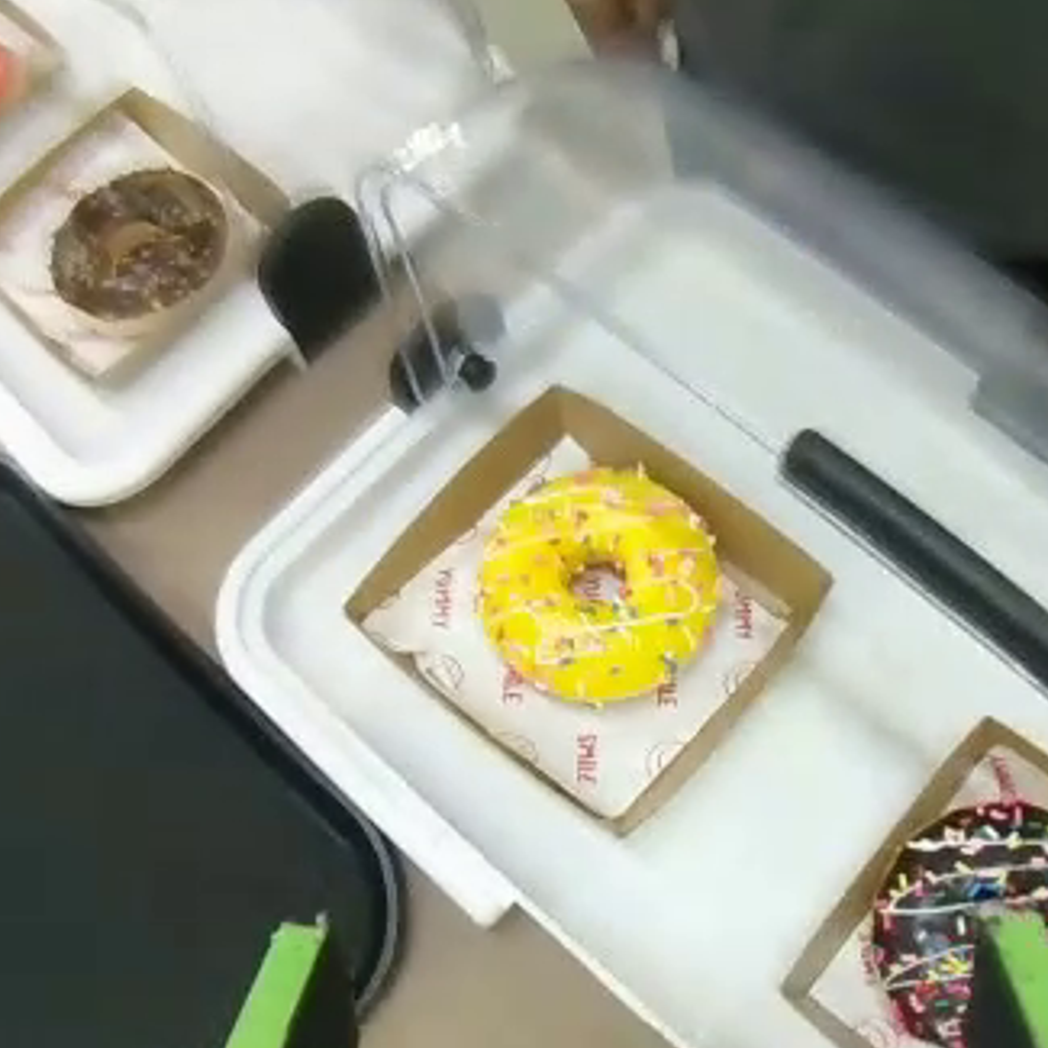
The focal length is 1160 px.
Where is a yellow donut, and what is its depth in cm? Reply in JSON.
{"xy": [588, 649], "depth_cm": 42.0}
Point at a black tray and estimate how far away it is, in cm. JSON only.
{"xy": [8, 836], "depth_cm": 44.6}
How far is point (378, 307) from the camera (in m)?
0.530
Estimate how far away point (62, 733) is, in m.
0.461
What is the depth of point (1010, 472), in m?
0.279
